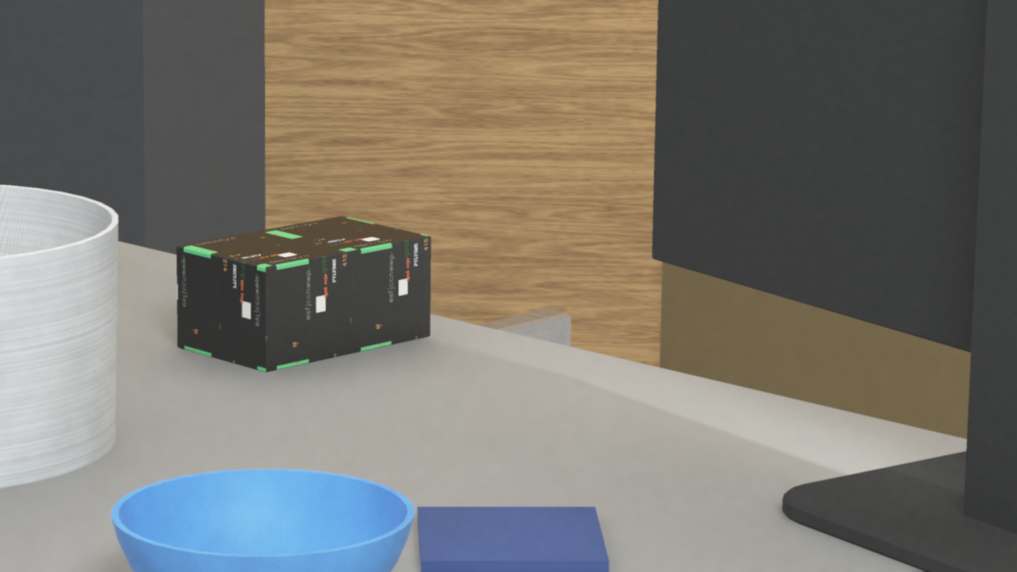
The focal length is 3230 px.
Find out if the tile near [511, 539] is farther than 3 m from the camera no
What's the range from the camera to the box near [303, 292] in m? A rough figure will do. approx. 1.8 m
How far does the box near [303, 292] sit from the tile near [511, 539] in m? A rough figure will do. approx. 0.4 m
